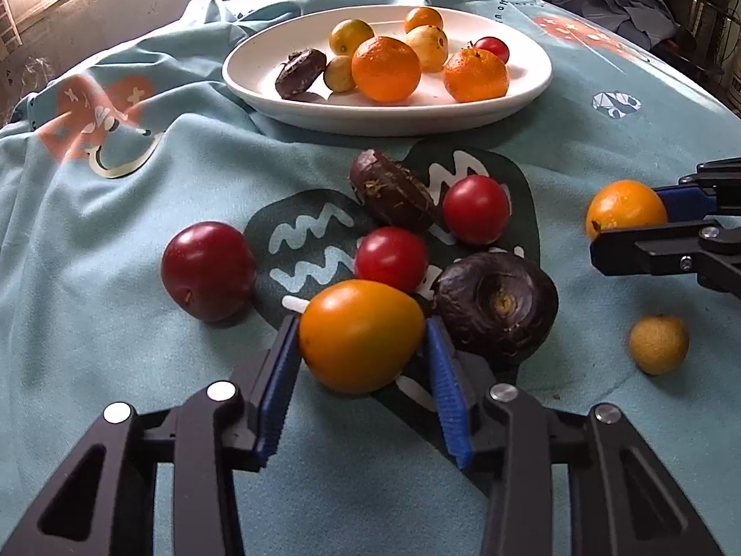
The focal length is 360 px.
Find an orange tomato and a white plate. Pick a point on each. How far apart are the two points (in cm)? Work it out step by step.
Orange tomato: pixel (359, 330), depth ≈ 10.3 cm
White plate: pixel (252, 68), depth ≈ 26.7 cm
Gap across the image ≈ 18.7 cm
Depth gap = 26.7 - 10.3 = 16.4 cm
Total distance = sqrt(gap across the image^2 + depth gap^2) = sqrt(18.7^2 + 16.4^2) = 24.9 cm
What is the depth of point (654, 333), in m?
0.101
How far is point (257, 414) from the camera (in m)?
0.071
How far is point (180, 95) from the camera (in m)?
0.243
